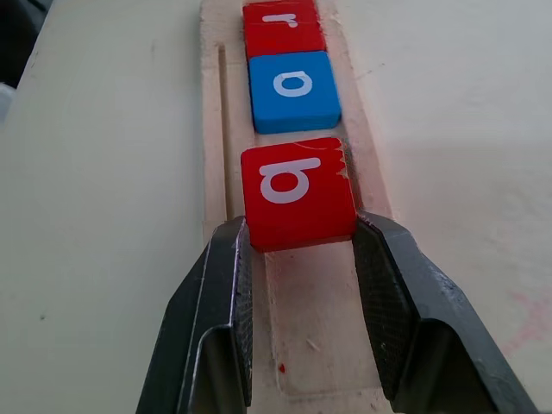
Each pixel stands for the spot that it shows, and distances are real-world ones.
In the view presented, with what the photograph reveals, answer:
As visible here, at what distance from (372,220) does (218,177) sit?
55 millimetres

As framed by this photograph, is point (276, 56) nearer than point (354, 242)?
No

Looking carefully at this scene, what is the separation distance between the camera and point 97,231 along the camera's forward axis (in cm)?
11.8

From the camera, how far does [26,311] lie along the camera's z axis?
0.108 meters

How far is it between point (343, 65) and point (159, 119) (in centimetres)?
7.6

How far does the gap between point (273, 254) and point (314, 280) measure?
0.015 meters

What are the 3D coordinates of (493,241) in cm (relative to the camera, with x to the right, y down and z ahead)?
(7.2, 1.1, 10.9)

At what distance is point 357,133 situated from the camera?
122mm

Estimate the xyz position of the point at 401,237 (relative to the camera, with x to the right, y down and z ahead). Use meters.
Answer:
(0.029, 0.007, 0.075)

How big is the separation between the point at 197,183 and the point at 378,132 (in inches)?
2.76

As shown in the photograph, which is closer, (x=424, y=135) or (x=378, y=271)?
(x=378, y=271)

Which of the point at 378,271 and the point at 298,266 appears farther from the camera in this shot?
the point at 298,266

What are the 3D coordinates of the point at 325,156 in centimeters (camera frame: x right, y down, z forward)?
(1.6, -1.5, 10.0)

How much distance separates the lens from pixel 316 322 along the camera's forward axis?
99 millimetres

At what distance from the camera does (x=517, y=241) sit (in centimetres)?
10.9

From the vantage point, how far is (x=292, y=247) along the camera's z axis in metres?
0.093

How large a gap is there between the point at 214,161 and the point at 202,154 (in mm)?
10

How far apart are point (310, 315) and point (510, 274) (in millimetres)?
64

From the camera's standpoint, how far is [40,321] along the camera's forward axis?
0.107 meters

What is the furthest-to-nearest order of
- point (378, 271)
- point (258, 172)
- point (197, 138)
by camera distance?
point (197, 138) > point (258, 172) > point (378, 271)

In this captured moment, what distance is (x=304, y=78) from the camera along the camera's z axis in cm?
12.7

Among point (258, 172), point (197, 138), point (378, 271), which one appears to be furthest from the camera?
point (197, 138)

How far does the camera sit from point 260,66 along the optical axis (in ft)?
0.427
